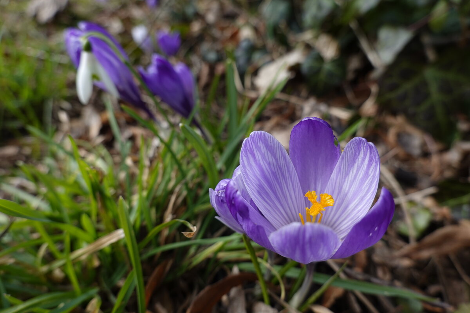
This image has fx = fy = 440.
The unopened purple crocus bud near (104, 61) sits 0.20 m from the camera.
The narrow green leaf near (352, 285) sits 0.17 m from the camera.
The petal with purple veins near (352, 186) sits 0.14 m from the camera.
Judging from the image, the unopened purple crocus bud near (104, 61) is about 0.06 m long.
